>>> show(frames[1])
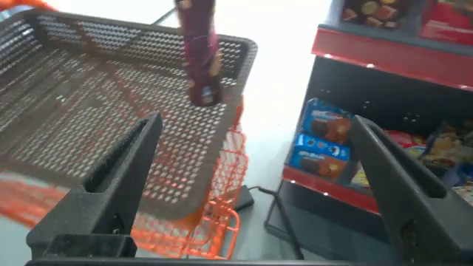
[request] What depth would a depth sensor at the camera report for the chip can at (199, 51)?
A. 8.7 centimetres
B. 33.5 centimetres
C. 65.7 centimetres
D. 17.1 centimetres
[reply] B
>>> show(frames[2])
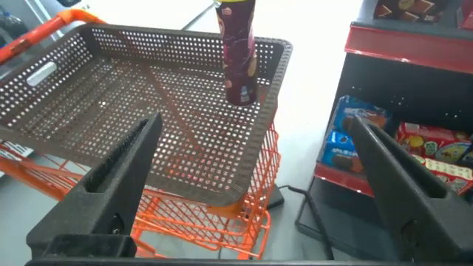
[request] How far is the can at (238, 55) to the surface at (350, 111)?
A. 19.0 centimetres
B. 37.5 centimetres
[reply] B
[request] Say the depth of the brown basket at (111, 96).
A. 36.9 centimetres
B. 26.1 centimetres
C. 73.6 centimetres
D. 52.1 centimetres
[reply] D
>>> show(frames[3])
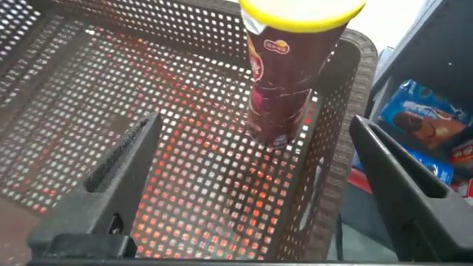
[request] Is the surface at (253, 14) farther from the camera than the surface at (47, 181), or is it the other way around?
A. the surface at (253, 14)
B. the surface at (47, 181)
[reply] B
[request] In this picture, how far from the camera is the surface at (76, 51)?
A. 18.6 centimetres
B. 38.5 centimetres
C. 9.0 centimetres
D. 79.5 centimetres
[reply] B
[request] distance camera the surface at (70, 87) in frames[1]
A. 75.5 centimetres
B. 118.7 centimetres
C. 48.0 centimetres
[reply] C
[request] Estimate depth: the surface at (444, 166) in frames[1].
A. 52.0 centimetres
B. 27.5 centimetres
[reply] A
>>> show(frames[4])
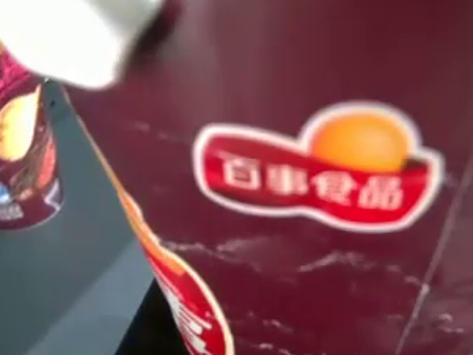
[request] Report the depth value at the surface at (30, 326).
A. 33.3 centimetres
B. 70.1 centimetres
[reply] A
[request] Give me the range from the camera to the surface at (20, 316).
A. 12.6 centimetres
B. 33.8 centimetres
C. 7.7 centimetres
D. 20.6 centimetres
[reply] B
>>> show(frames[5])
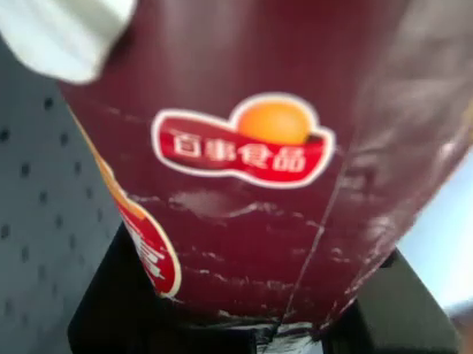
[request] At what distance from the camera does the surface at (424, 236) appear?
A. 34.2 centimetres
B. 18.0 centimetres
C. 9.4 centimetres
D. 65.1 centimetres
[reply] A
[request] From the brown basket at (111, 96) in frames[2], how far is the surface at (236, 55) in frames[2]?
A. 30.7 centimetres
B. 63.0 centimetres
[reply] A
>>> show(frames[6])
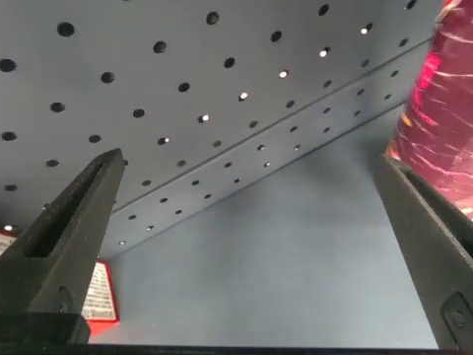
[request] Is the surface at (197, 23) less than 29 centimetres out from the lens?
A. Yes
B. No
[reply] A
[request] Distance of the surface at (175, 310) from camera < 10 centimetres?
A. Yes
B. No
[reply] B
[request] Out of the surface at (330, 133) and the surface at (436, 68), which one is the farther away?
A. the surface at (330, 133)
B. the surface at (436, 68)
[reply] A
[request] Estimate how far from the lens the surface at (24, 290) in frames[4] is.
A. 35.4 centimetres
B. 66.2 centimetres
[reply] A
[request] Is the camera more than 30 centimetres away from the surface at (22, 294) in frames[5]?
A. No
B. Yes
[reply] A
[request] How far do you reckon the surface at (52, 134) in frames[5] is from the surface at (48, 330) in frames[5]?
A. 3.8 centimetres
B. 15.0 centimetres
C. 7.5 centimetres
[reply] B
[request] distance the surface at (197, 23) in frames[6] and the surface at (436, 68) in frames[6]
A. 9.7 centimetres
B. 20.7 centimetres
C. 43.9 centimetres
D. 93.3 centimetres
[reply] A
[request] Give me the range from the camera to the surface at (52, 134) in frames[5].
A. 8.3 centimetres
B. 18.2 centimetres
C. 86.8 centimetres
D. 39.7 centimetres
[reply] B
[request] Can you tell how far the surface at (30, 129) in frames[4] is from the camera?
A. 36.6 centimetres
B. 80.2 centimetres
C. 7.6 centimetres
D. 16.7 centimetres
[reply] A
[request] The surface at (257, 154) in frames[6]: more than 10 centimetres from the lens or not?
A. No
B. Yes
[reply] B
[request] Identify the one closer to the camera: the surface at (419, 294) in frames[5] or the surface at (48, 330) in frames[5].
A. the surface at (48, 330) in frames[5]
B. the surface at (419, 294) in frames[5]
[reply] B
